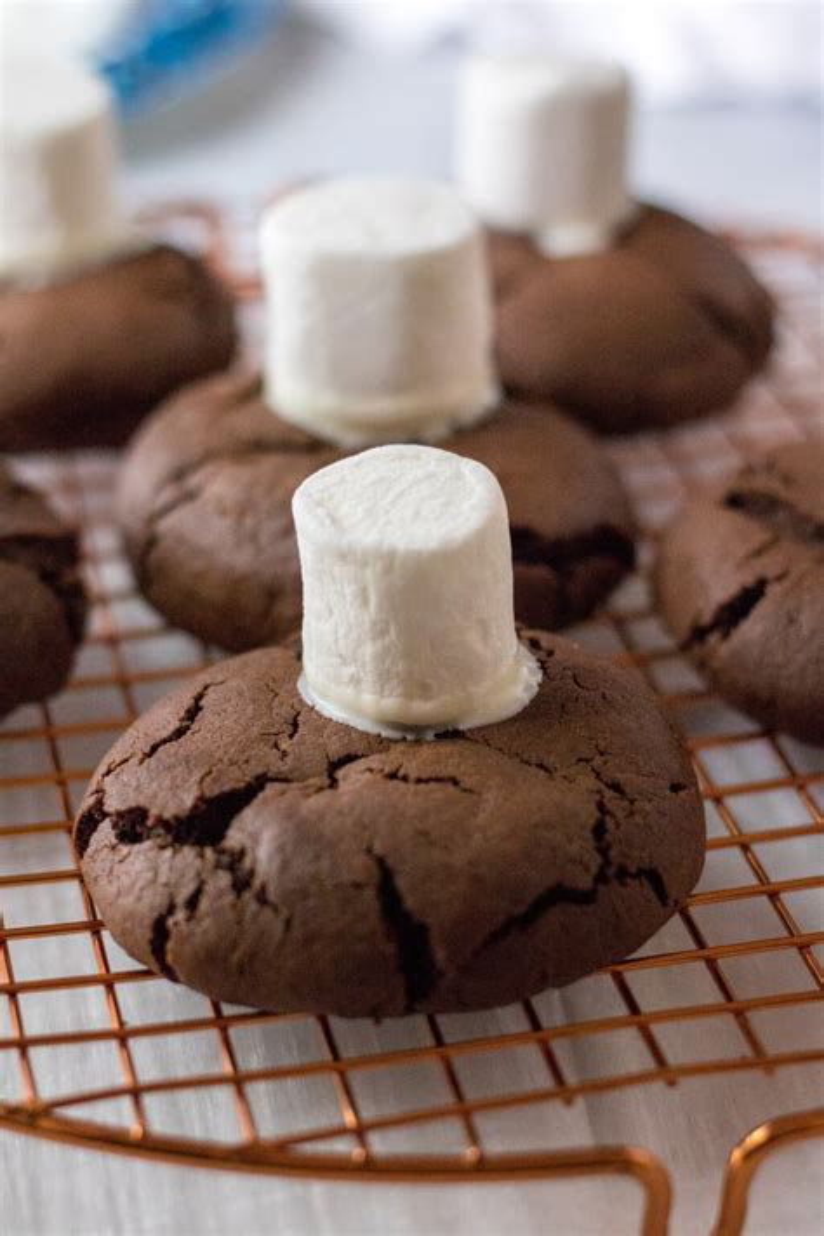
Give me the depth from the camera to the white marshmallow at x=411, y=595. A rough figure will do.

About 302 mm from the camera.

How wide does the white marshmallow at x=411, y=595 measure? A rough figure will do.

roughly 26 mm

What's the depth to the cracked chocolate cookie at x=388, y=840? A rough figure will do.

296 mm or so.

